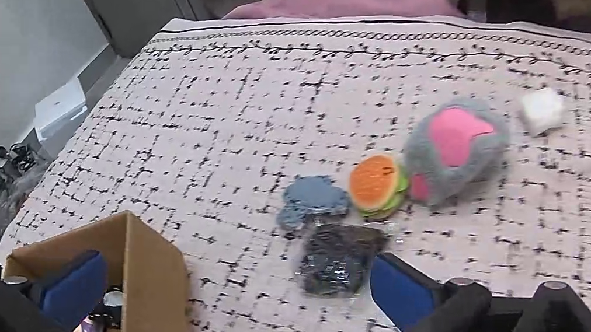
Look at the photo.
| the grey-and-pink plush located at column 455, row 150 camera depth | 308 millimetres |
| width across the burger-shaped plush located at column 378, row 187 | 53 millimetres |
